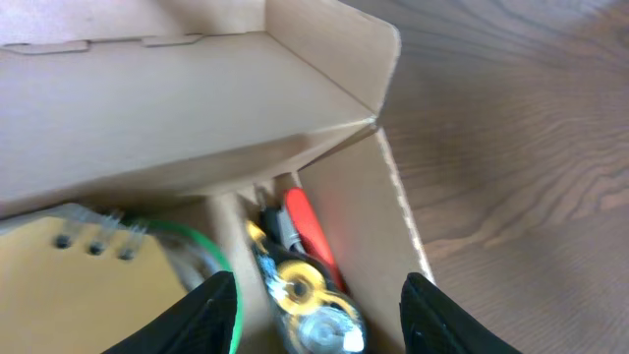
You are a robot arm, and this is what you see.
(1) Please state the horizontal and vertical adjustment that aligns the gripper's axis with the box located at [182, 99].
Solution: Left 5.8 centimeters, then up 4.2 centimeters
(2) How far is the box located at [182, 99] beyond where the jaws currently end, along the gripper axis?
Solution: Approx. 6.9 centimeters
